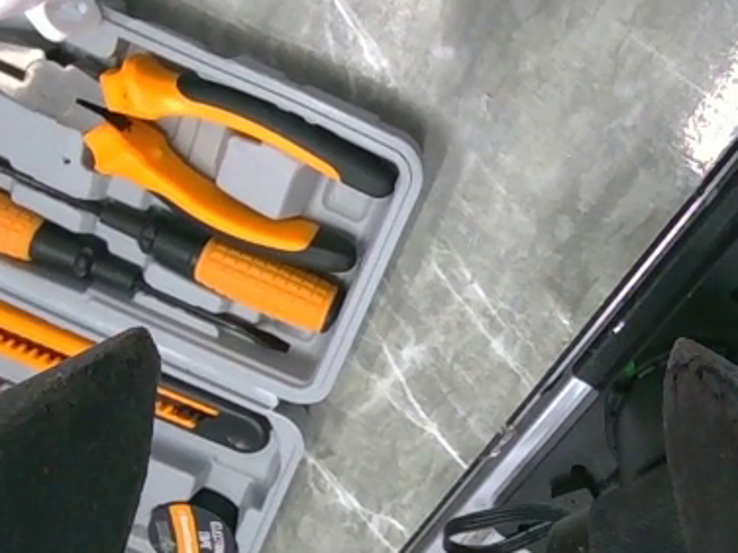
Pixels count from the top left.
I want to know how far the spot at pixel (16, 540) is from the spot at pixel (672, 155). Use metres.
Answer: Around 0.253m, point to point.
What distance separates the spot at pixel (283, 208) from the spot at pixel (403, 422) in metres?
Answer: Looks like 0.113m.
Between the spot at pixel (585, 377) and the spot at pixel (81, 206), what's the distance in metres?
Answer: ~0.209m
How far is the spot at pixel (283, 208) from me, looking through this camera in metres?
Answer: About 0.316m from the camera.
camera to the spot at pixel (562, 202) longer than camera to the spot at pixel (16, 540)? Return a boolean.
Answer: True
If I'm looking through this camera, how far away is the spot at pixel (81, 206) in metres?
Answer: The spot at pixel (81, 206) sits about 0.336m away.
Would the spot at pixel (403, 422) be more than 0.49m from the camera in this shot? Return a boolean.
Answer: False
